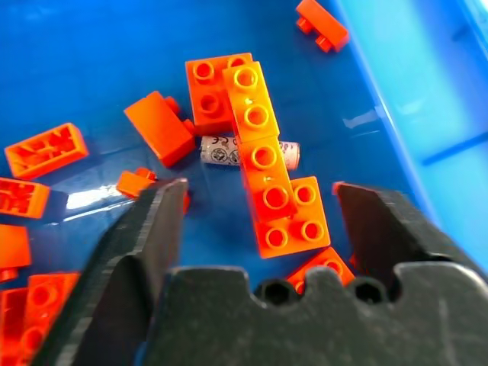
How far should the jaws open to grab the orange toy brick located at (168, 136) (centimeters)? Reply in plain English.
The orange toy brick located at (168, 136) is approximately 1.8cm in width.

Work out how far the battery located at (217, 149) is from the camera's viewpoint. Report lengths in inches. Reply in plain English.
The battery located at (217, 149) has a depth from the camera of 5.5in.

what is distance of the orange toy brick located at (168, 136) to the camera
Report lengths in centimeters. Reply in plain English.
From the lens, the orange toy brick located at (168, 136) is about 13.6cm away.

